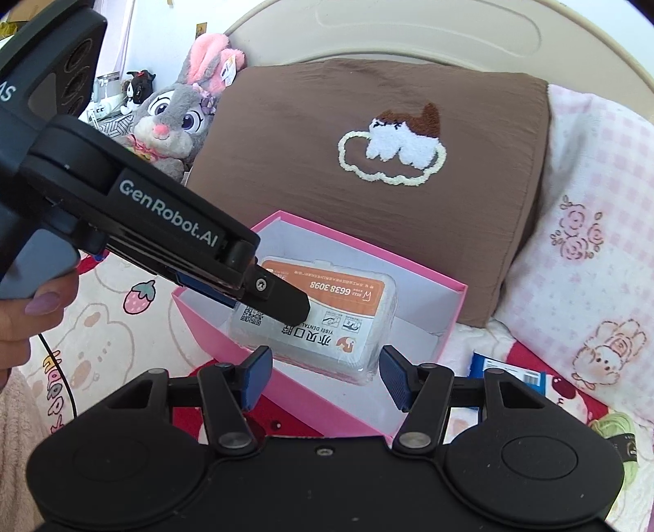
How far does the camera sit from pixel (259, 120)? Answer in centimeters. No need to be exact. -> Maybe 48 centimeters.
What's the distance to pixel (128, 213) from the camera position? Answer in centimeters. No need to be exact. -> I'd say 7 centimeters.
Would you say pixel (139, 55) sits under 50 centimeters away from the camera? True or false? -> false
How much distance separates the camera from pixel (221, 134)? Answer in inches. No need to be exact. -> I'd estimate 21 inches.
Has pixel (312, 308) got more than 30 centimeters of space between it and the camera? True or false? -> false
